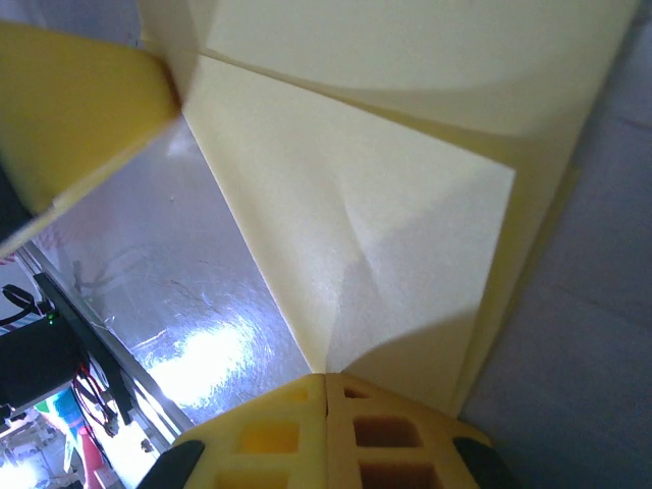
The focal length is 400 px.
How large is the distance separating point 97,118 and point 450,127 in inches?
2.65

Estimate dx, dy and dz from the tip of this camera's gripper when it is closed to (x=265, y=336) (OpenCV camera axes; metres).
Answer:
(-0.017, -0.010, 0.016)

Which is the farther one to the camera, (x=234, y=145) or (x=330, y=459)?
(x=234, y=145)

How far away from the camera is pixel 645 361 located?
0.045 meters

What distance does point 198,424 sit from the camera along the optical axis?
194mm

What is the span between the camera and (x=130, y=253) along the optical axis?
0.553ft

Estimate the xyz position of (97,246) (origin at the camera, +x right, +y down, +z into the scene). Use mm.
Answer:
(-116, 0, 206)

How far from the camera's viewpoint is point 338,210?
0.232 feet

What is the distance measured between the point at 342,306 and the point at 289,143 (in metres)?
0.033

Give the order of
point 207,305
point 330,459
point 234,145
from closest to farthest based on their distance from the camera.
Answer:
point 330,459, point 234,145, point 207,305

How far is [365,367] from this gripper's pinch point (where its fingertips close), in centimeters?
1.7

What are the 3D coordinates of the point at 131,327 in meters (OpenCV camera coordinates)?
(-0.103, 0.044, 0.216)

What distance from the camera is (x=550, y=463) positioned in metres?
0.059

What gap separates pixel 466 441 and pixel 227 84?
3.04 inches

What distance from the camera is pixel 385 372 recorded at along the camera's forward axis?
78 mm

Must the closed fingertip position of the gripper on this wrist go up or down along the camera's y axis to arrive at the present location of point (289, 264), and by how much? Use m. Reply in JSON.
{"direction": "up", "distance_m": 0.031}

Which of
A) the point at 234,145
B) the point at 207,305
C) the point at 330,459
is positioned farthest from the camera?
the point at 207,305

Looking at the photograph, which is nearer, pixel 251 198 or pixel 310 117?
pixel 310 117

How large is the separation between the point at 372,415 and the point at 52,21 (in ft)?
0.525

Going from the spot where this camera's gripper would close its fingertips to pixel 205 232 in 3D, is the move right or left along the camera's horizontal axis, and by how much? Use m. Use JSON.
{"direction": "left", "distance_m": 0.034}

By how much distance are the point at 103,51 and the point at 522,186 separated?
81 millimetres

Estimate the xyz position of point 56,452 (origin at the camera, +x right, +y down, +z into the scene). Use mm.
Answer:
(-705, 551, 1055)

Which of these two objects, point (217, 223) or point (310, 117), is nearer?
point (310, 117)

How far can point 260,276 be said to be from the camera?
0.099 metres

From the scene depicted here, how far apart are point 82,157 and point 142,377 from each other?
0.688 ft

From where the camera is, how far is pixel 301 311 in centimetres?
9.1

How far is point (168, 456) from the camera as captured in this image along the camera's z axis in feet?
0.198
